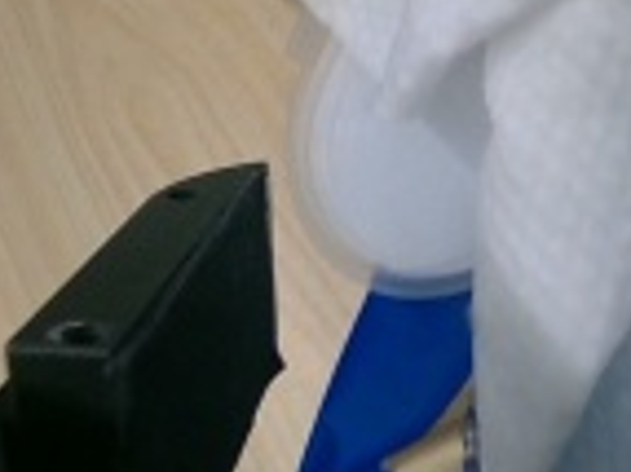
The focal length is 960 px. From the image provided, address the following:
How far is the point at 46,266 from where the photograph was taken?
24.4cm

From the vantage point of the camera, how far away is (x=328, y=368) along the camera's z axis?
198 millimetres

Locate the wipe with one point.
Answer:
(558, 68)

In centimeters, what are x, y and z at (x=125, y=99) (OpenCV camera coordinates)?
(-4.6, -3.5, 25.1)

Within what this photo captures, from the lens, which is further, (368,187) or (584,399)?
(368,187)

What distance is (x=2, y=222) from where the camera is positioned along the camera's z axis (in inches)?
10.10

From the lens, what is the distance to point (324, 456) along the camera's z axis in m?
0.15

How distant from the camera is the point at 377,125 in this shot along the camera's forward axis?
17.0 centimetres

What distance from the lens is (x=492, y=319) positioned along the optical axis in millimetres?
124

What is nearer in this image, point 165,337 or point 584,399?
point 165,337

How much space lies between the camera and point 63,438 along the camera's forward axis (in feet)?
0.24

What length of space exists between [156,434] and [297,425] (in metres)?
0.12

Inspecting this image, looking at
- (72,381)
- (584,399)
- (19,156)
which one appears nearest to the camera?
(72,381)

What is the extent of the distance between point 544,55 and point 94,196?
149mm

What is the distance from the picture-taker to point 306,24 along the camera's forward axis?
23.2 centimetres

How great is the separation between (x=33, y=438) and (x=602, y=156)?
7.5 cm

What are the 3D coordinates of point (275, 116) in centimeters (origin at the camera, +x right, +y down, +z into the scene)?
(-0.8, -2.8, 22.7)

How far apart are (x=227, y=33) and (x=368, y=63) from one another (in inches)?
3.24
